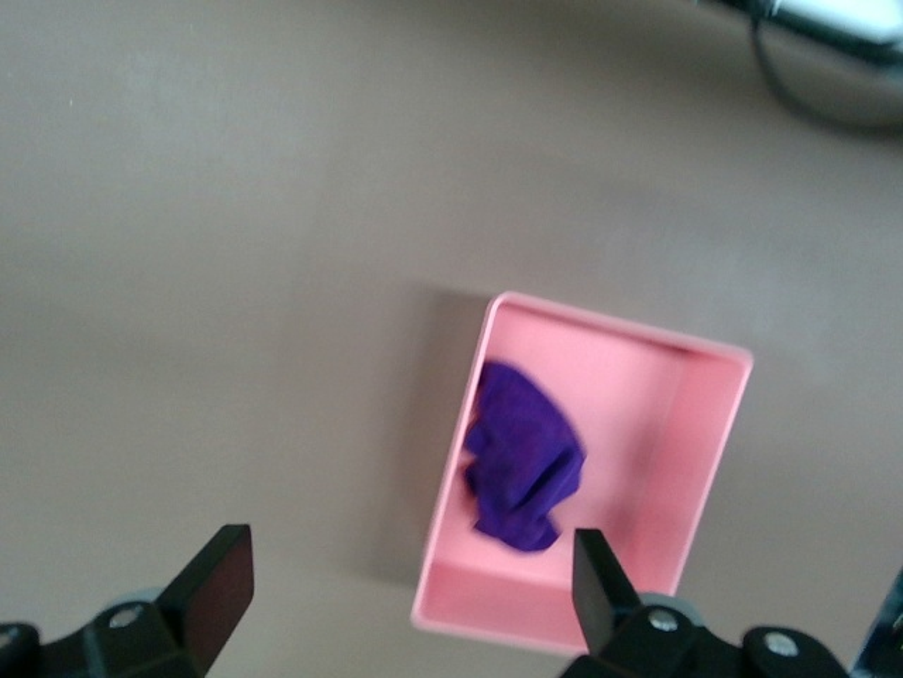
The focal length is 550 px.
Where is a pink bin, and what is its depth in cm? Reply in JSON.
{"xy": [646, 396], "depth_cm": 59.1}
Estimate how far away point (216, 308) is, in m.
0.549
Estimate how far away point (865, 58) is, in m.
0.546
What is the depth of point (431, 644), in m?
0.629
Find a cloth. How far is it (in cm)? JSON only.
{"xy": [525, 448], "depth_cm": 52.4}
